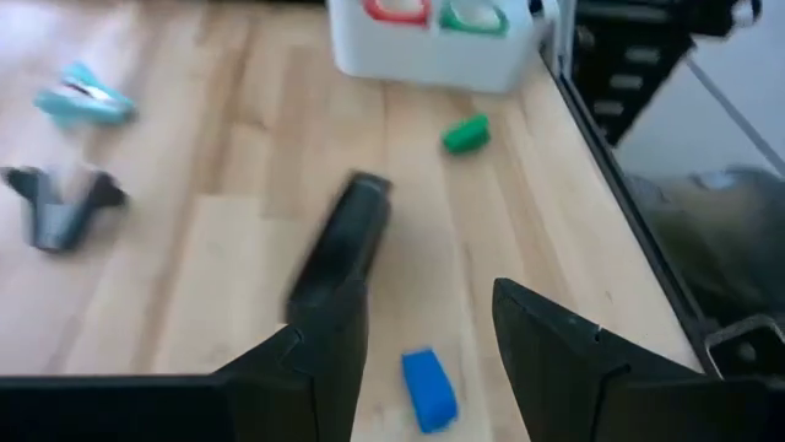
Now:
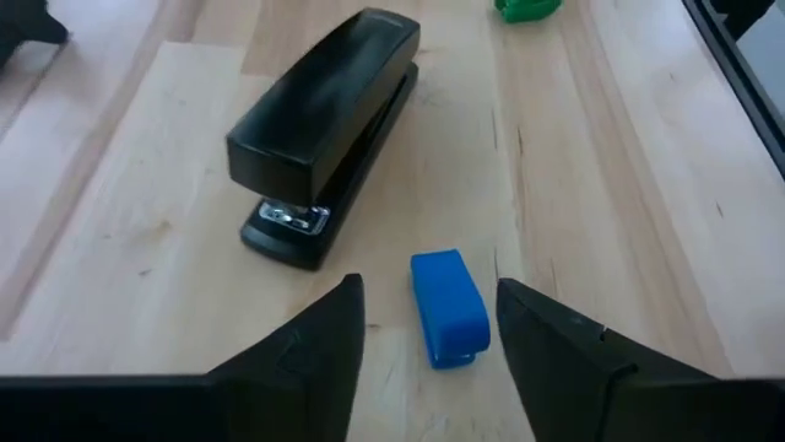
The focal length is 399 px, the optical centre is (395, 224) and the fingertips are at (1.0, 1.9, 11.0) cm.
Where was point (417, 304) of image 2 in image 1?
[409, 389]
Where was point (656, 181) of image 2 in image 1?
[566, 277]
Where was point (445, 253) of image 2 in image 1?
[424, 353]
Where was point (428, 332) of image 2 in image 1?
[417, 408]
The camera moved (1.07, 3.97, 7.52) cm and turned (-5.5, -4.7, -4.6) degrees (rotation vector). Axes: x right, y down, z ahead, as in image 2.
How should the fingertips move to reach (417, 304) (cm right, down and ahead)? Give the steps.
Match in image 1: (409, 389)
Lens distortion: small
Corrected for the turn = (409, 389) rotated by (5.5, 4.7, 4.6) degrees = (429, 348)
Parallax in y = 348 - 304 = 44 px
Pixels from centre = 348 - 224 = 124 px
Depth = (focal length · move down - pixels from centre · move ahead) / parallax = (399 · 3.97 - 124 · 7.52) / 44 = (1584.03 - 932.48) / 44 = 651.55 / 44 = 14.8 cm
Right of the camera = (x - centre x) · depth / focal length = (417 - 395) · 14.8 / 399 = 0.8 cm
Down from the camera = (y - centre y) · depth / focal length = (304 - 224) · 14.8 / 399 = 3.0 cm
From the fingertips = (right, down, depth) - fingertips = (0.8, 3.0, 14.8) - (1.0, 1.9, 11.0) = (-0.2, 1.1, 3.8) cm
Between the fingers? no
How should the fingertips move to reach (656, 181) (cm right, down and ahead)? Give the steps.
Match in image 1: (566, 277)
Lens distortion: small
Corrected for the turn = (566, 277) rotated by (5.5, 4.7, 4.6) degrees = (601, 255)
Parallax in y = 255 - 181 = 74 px
Pixels from centre = 255 - 224 = 31 px
Depth = (focal length · move down - pixels from centre · move ahead) / parallax = (399 · 3.97 - 31 · 7.52) / 74 = (1584.03 - 233.12) / 74 = 1350.91 / 74 = 18.3 cm
Right of the camera ≈ 12.2 cm
Down from the camera ≈ -2.0 cm
From the fingertips = (right, down, depth) - fingertips = (12.2, -2.0, 18.3) - (1.0, 1.9, 11.0) = (11.2, -3.9, 7.3) cm
Between the fingers? no
